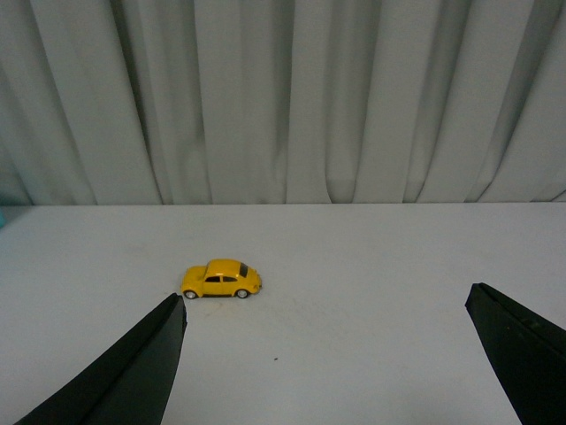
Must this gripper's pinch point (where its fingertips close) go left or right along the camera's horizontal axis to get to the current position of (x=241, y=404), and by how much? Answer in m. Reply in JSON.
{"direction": "left", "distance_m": 0.048}

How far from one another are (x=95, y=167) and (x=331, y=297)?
1.431 ft

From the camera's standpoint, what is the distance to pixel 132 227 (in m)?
0.635

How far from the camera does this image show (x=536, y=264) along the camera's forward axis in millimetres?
554

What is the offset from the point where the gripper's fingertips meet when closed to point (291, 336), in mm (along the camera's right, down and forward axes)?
(2, 118, 310)

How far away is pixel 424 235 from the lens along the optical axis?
2.067 ft

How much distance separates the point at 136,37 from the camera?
0.492 meters

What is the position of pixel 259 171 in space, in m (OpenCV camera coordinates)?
(-0.040, -0.076, 0.591)

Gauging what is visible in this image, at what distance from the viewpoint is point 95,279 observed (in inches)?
20.25

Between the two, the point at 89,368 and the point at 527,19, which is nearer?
the point at 89,368

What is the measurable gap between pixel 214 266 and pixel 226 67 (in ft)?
0.926

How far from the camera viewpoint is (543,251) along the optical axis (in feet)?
1.937

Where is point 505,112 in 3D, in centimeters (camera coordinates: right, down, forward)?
(36.3, -17.0, 57.0)

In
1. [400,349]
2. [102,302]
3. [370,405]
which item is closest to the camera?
[370,405]

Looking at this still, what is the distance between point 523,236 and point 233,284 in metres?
0.533

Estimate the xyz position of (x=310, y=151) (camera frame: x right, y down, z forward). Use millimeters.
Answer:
(44, -105, 569)

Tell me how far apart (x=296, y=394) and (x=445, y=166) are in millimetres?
446

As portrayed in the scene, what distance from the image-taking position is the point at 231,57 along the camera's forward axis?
49.6 centimetres

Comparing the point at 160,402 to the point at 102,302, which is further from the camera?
the point at 102,302

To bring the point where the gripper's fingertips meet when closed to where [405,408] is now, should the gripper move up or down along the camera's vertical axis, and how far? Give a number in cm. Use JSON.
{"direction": "down", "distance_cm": 16.2}

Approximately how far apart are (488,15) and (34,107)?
2.185ft

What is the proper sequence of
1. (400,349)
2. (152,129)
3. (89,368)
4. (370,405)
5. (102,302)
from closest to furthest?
(89,368), (370,405), (400,349), (102,302), (152,129)

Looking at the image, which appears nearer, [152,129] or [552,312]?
[552,312]

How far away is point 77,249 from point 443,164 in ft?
2.100

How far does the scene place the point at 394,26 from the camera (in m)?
0.485

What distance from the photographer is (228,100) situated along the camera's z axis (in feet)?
1.736

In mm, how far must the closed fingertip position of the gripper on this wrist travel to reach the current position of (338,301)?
378
